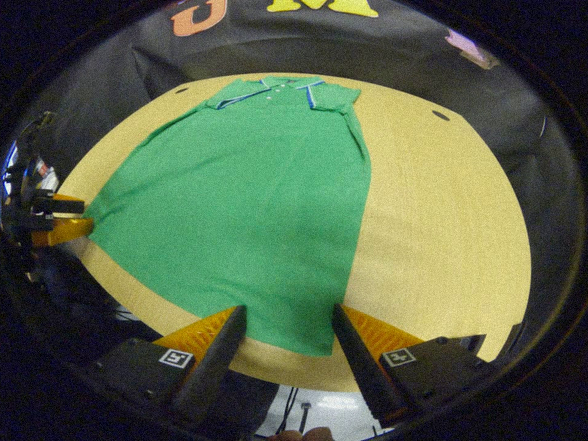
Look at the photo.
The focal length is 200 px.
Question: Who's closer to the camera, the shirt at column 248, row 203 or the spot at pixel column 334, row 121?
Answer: the shirt at column 248, row 203

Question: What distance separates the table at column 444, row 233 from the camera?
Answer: 17.4cm

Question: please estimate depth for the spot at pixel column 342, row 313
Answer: 12.2cm

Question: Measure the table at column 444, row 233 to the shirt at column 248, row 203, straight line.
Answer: 21.9cm

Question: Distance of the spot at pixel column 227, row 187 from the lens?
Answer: 20.7cm

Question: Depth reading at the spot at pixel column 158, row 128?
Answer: 27.9cm

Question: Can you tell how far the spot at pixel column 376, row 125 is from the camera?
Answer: 28.5cm

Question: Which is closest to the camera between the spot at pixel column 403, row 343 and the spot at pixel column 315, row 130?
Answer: the spot at pixel column 403, row 343

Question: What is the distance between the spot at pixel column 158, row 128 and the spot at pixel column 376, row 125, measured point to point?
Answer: 41.0cm

